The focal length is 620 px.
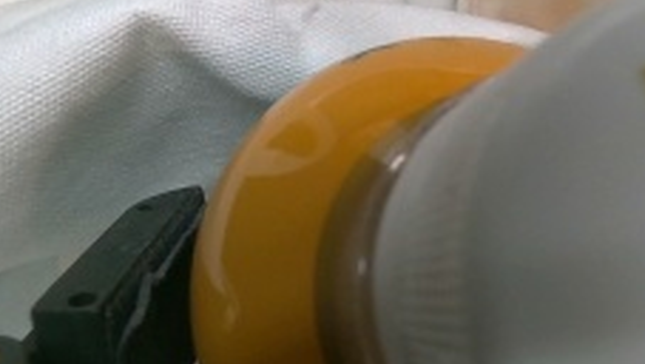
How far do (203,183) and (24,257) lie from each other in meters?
0.033

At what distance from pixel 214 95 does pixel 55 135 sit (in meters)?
0.027

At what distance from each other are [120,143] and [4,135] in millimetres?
20

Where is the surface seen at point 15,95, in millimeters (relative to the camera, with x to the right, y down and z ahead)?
(-45, -13, 93)

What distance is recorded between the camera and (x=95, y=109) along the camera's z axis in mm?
100

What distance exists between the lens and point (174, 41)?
0.102m

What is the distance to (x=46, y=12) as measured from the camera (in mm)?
102

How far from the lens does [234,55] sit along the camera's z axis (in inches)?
4.18

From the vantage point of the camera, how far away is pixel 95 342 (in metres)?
0.076

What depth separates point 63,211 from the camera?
107 mm

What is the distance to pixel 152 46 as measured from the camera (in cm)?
10.0

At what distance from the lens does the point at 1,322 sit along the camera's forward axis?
171 mm

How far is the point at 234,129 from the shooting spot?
4.56 inches

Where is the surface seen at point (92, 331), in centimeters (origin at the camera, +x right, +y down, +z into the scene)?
(-2.8, 1.8, 7.5)

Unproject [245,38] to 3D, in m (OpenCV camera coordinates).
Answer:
(-0.013, -0.025, 0.107)
